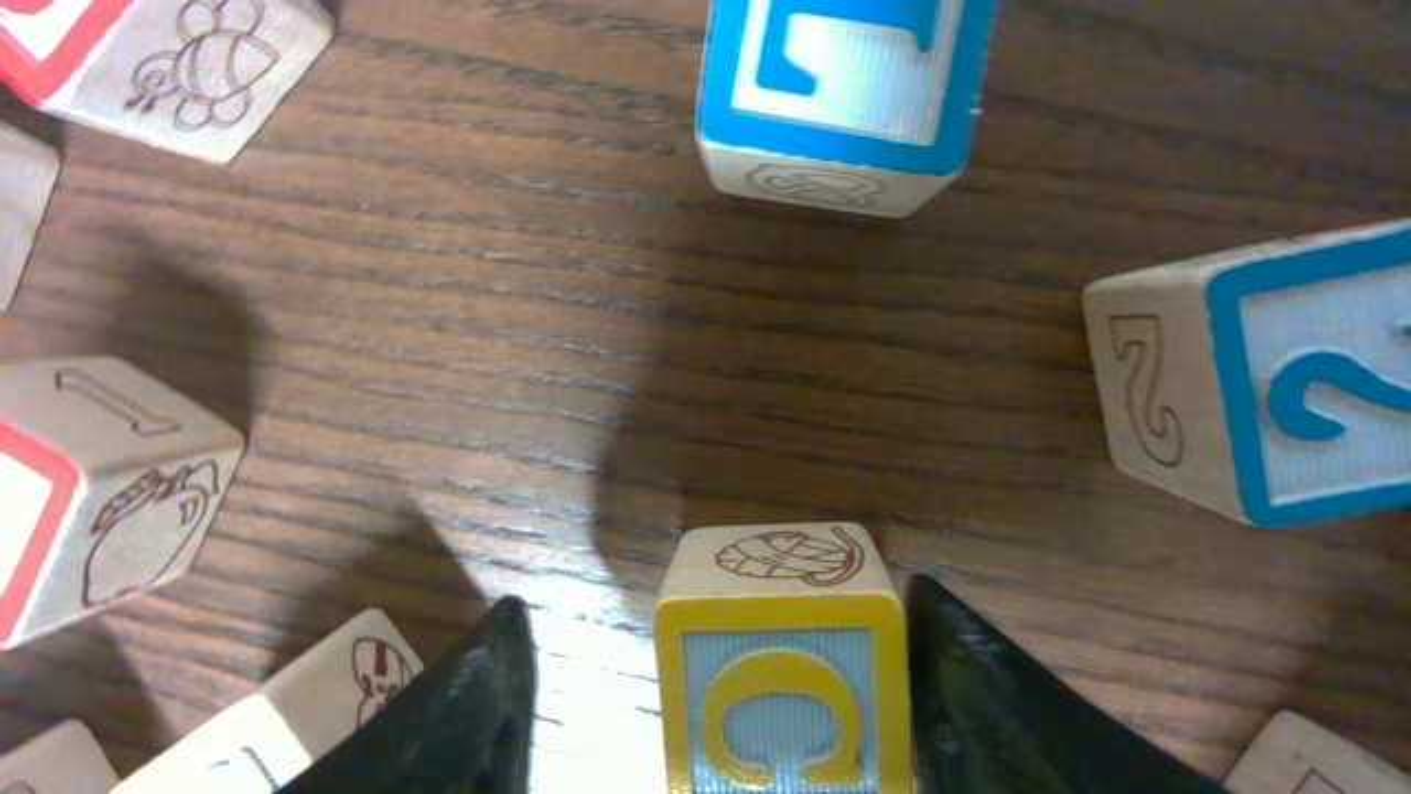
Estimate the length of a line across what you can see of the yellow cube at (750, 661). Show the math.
Actual size: about 2.8 cm
Edge pixels: (661, 664), (905, 656)
Size in pixels = sqrt((905 - 661)^2 + (664 - 656)^2) = 244 px
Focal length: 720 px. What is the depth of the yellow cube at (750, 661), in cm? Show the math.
Distance from the camera = focal length * actual size / size in pixels = 720 * 2.8 / 244 = 8.3 cm
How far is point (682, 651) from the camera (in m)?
0.083
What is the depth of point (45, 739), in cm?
12.2
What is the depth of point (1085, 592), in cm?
11.0
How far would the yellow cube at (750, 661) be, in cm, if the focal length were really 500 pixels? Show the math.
Distance from the camera = focal length * actual size / size in pixels = 500 * 2.8 / 244 = 5.7 cm
